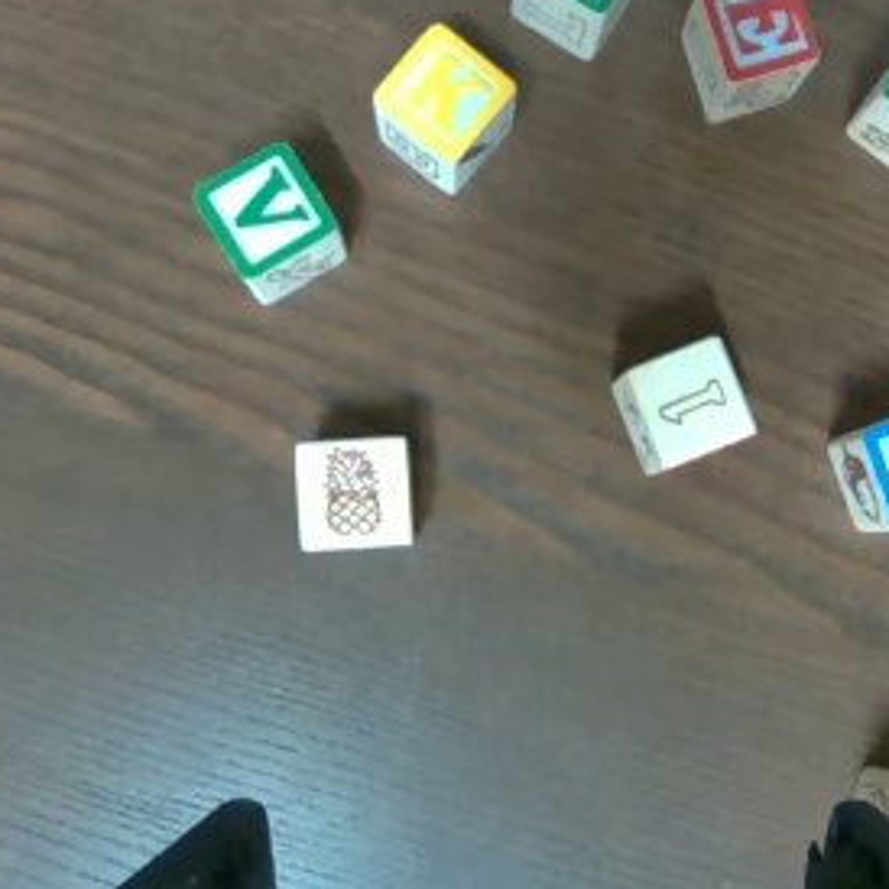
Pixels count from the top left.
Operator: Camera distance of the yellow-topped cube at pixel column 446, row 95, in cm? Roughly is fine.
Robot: It's roughly 30 cm from the lens.
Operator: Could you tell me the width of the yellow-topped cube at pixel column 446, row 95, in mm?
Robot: My estimate is 34 mm.
